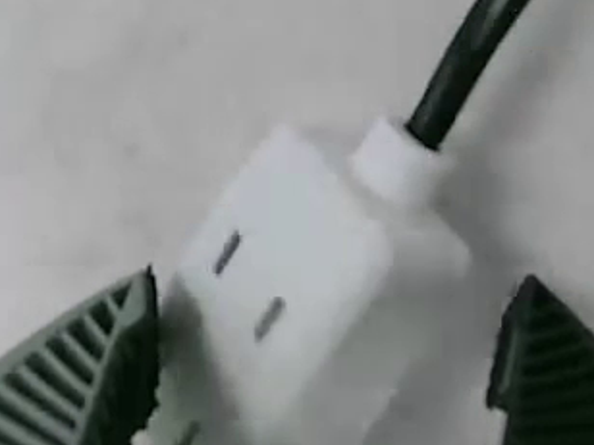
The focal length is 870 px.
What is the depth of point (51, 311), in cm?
14.4
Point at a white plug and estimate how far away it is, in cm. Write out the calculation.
Pixel: (317, 282)
Edge pixels: (192, 241), (389, 399)
Apparent size = √((389 - 192)² + (399 - 241)²) = 253 px
True size ≈ 3.4 cm
Distance from the camera = focal length × true size / apparent size = 870 × 3.4 / 253 = 11.7 cm
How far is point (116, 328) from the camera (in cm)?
11.0
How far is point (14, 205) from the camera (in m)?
0.14
